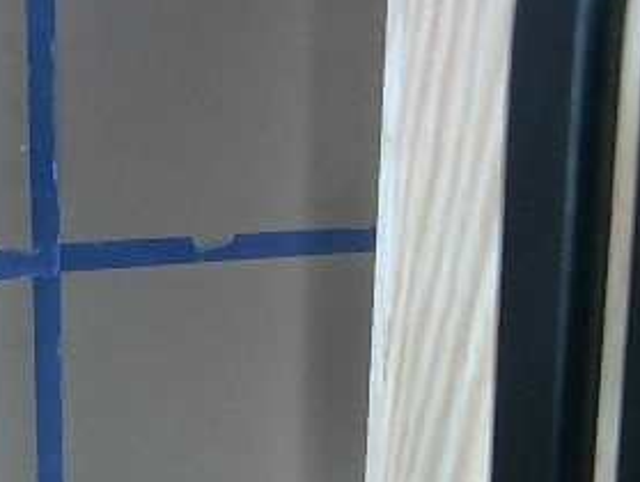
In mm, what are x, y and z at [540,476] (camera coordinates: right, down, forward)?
(26, 28, 128)

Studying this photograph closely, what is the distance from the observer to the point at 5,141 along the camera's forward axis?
33.7 cm

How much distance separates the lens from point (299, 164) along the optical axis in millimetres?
390

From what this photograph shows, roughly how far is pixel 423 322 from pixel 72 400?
0.17 metres

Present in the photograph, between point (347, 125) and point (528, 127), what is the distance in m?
0.27

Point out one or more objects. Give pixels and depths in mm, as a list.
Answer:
- black handle (551, 391): 126 mm

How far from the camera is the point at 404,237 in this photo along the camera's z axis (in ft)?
0.81

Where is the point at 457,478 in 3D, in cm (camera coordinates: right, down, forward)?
(2.9, 5.0, 22.6)

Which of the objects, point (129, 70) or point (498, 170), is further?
point (129, 70)

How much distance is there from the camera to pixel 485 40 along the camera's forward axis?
22.2 cm

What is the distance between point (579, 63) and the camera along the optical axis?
12.2 cm

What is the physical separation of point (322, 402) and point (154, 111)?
13.0cm

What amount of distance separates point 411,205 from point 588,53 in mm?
123

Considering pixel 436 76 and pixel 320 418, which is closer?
pixel 436 76

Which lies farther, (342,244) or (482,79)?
(342,244)

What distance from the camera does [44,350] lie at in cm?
35.4

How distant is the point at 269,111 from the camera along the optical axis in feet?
1.25

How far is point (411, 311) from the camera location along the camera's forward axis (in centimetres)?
24.4
